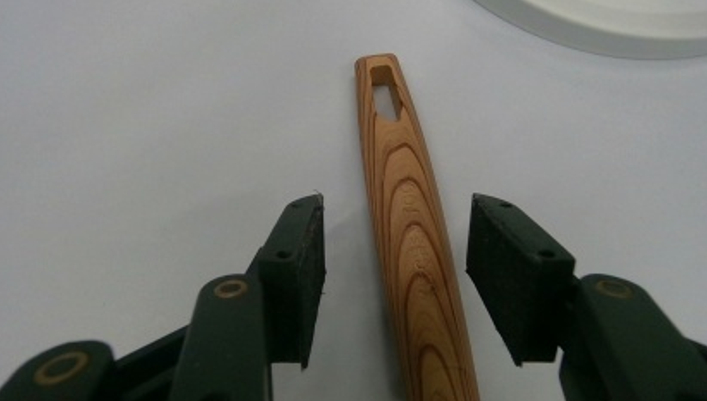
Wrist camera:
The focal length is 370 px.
In camera coordinates, the wooden handle seen at (411, 246) has a depth of 115 mm.
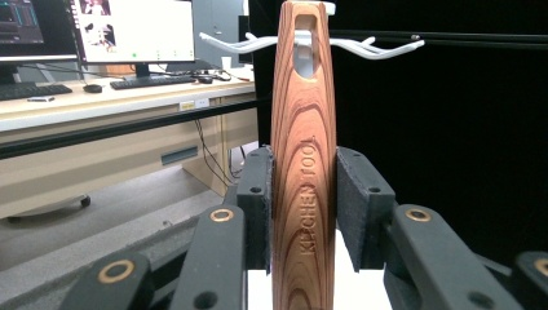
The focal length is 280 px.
In camera coordinates, the spot at (349, 237) has a depth of 87 mm.
